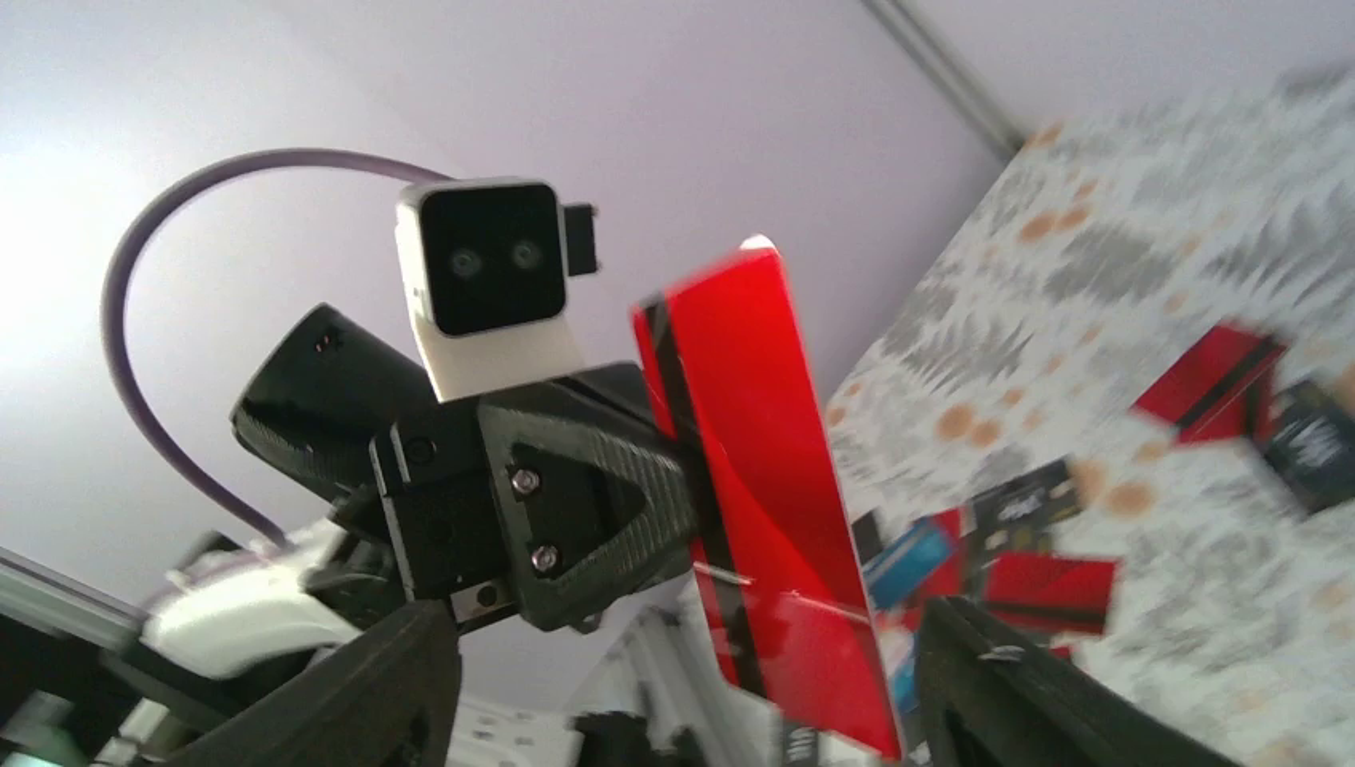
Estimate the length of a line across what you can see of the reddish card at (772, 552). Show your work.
Physical span ≈ 8.3 cm
Endpoints: (701, 275), (818, 727)
Apparent span = √((818 − 701)² + (727 − 275)²) = 467 px
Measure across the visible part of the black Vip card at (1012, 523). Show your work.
Physical span ≈ 9.2 cm
Endpoints: (967, 553), (1075, 484)
Apparent span = √((1075 − 967)² + (553 − 484)²) = 128 px
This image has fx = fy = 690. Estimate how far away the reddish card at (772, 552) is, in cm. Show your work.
Distance from the camera = focal length × physical span / apparent span = 690 × 8.3 / 467 = 12.3 cm
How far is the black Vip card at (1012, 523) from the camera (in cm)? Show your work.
Distance from the camera = focal length × physical span / apparent span = 690 × 9.2 / 128 = 49.6 cm
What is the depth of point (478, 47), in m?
0.669
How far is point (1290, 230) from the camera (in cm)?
47.4
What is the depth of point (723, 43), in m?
0.734
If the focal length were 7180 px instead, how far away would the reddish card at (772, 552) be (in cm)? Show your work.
Distance from the camera = focal length × physical span / apparent span = 7180 × 8.3 / 467 = 127.6 cm
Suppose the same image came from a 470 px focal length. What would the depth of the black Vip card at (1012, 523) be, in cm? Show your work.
Distance from the camera = focal length × physical span / apparent span = 470 × 9.2 / 128 = 33.8 cm
